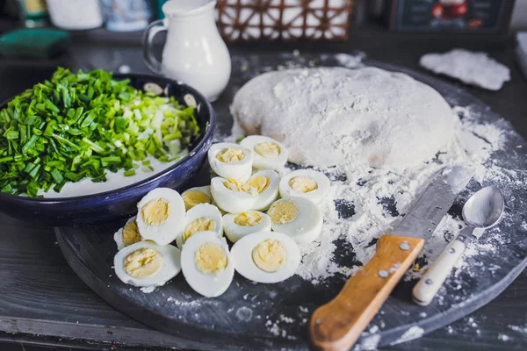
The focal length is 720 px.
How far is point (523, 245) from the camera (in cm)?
59.9
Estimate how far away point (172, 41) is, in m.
0.761
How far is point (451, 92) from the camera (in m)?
0.803
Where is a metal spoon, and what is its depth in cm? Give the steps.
Pixel: (474, 219)
Edges: (415, 303), (498, 189)
Apparent size = √((498 − 415)² + (303 − 189)²) = 141 px
Actual size ≈ 11.8 cm
Distance = focal length × actual size ÷ apparent size = 720 × 11.8 ÷ 141 = 60.3 cm
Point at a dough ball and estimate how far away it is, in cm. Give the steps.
Pixel: (347, 117)
Edges: (233, 104), (454, 127)
Apparent size = √((454 − 233)² + (127 − 104)²) = 222 px
Actual size ≈ 22.2 cm
Distance = focal length × actual size ÷ apparent size = 720 × 22.2 ÷ 222 = 72.0 cm
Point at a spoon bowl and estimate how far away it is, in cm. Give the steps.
Pixel: (484, 208)
Edges: (469, 225), (500, 191)
Apparent size = √((500 − 469)² + (225 − 191)²) = 46 px
Actual size ≈ 4.0 cm
Distance = focal length × actual size ÷ apparent size = 720 × 4.0 ÷ 46 = 62.6 cm
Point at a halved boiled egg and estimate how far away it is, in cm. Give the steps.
Pixel: (266, 256)
Edges: (232, 255), (299, 257)
Apparent size = √((299 − 232)² + (257 − 255)²) = 67 px
Actual size ≈ 5.4 cm
Distance = focal length × actual size ÷ apparent size = 720 × 5.4 ÷ 67 = 58.0 cm
